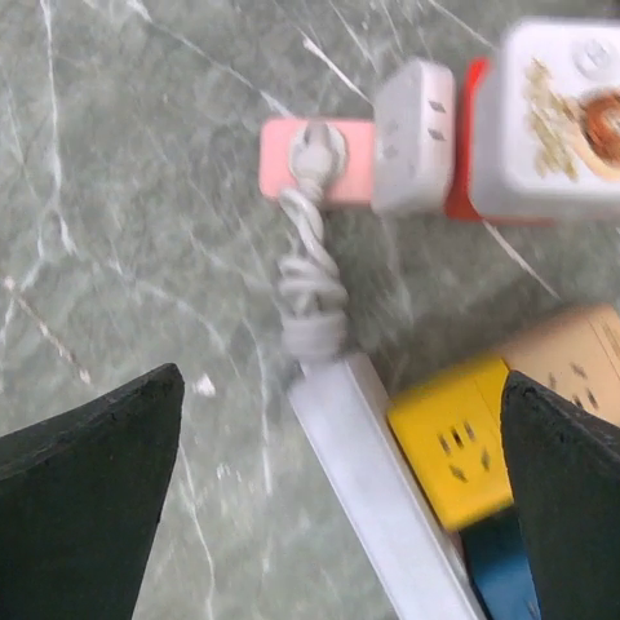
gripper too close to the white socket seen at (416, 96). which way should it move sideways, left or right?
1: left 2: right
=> 1
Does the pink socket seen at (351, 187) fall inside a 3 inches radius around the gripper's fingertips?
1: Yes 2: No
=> 2
